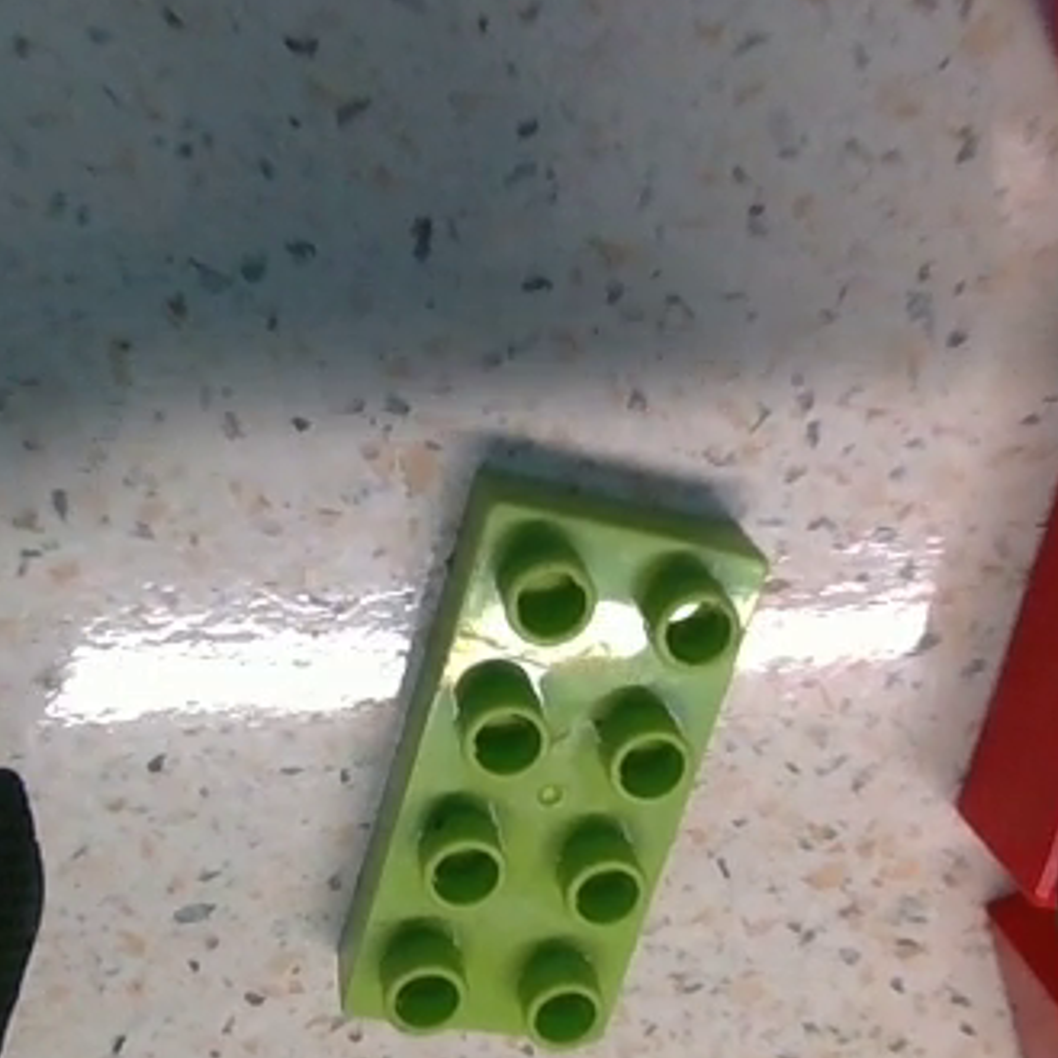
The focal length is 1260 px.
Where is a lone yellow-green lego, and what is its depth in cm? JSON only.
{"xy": [554, 773], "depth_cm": 13.6}
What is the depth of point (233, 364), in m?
0.13
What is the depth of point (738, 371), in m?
0.14
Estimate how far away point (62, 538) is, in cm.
12.9
